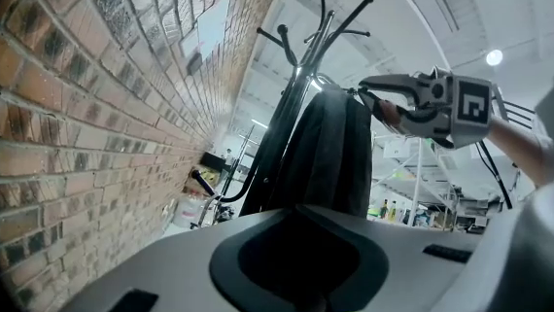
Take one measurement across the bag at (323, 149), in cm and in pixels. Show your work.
True size ≈ 11.4 cm
Edges: (289, 147), (371, 154)
Size in pixels = √((371 − 289)² + (154 − 147)²) = 82 px
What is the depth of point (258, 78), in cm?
298.8
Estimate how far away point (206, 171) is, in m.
1.798
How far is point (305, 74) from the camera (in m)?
0.340
